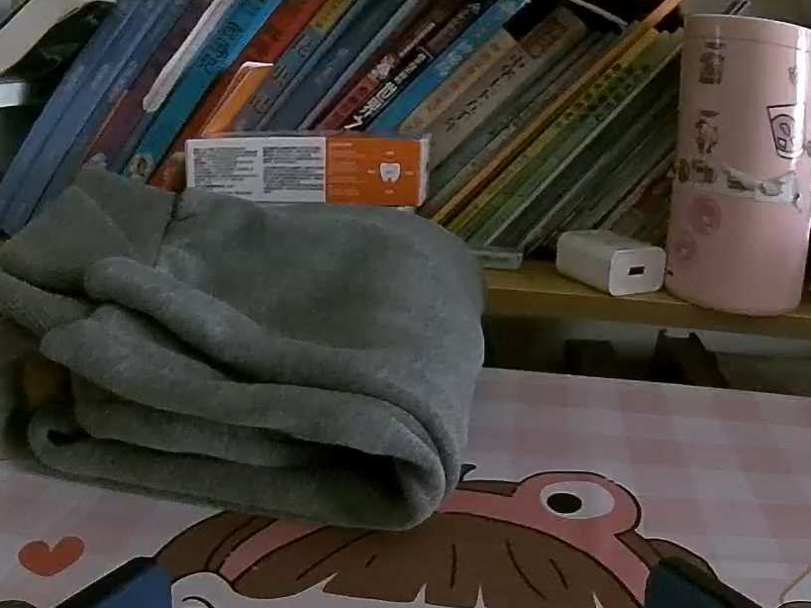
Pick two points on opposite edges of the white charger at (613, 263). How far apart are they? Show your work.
Physical size ≈ 6.5 cm
Edges: (556, 247), (662, 278)
Apparent size = sqrt((662 - 556)^2 + (278 - 247)^2) = 110 px
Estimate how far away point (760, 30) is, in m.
0.32
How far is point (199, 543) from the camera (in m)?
0.25
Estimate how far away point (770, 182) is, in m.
0.34
